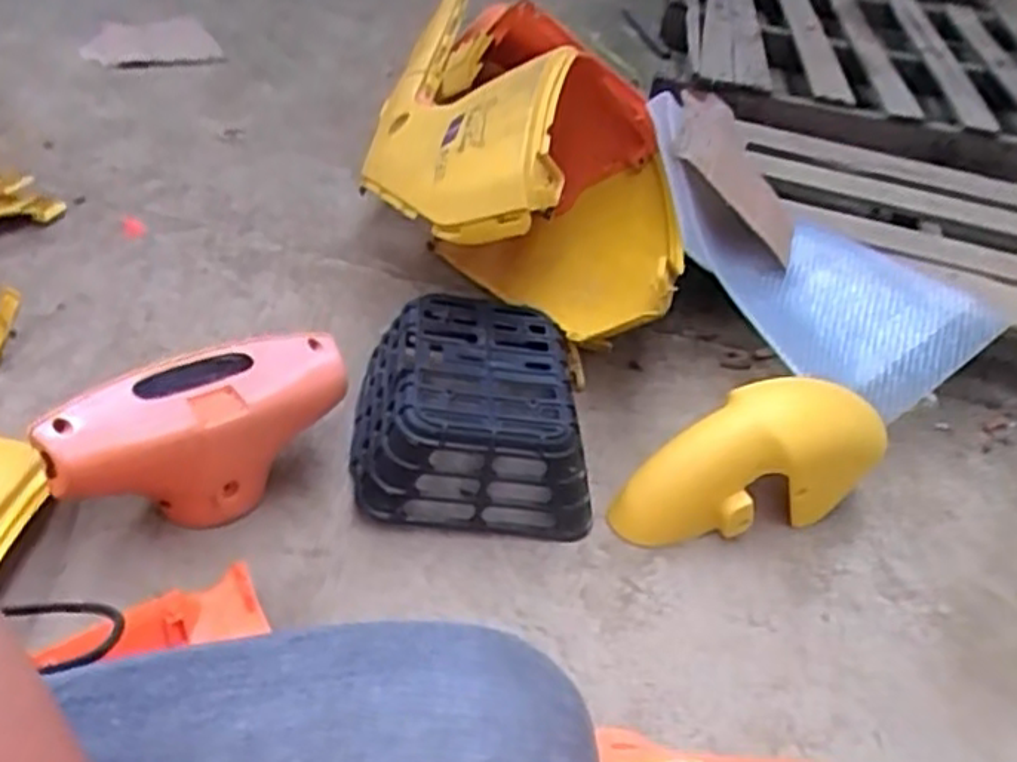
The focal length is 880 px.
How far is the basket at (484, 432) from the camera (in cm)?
101.5
